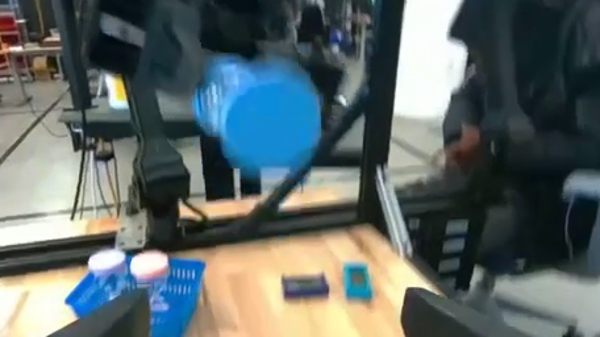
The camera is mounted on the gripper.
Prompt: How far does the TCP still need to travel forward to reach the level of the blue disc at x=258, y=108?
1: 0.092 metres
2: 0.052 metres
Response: 1

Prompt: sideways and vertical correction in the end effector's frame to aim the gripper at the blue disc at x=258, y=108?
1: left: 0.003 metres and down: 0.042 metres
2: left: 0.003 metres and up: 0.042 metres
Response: 2

